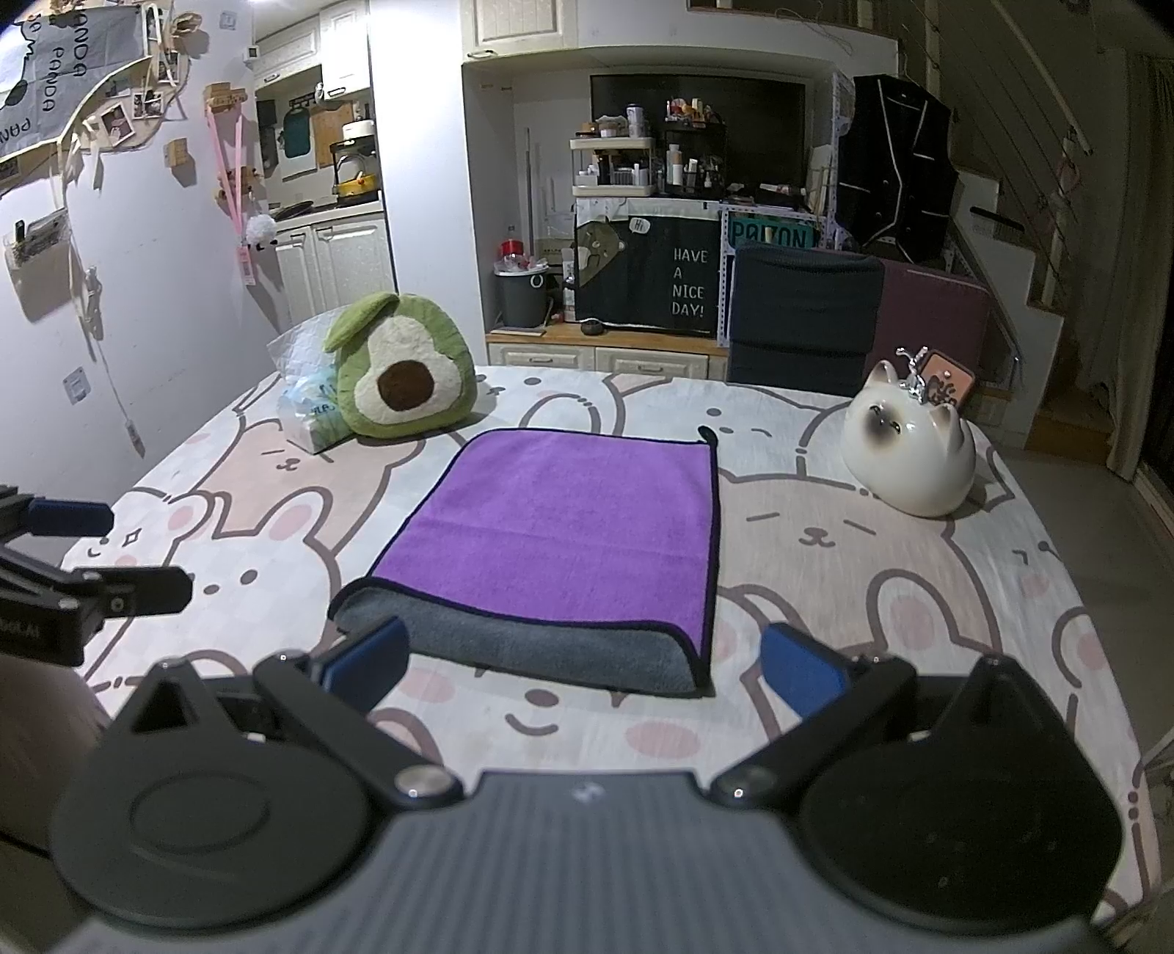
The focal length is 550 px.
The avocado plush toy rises one hundred fifty-nine millimetres from the work surface.
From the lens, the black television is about one thousand eight hundred seventy-seven millimetres away.
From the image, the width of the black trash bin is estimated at two hundred twenty millimetres.
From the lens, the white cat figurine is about four hundred seventy-three millimetres away.
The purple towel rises twenty-two millimetres from the work surface.
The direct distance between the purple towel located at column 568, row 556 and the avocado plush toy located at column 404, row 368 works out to three hundred twenty-five millimetres.
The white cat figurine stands one hundred five millimetres high.
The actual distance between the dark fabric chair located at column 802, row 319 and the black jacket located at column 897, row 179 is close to nine hundred seventy-five millimetres.
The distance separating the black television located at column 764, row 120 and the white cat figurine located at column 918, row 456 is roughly two thousand one hundred eighty-three millimetres.
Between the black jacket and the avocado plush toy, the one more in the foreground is the avocado plush toy.
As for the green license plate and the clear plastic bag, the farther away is the green license plate.
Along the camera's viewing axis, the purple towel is four hundred seventy-four millimetres out.
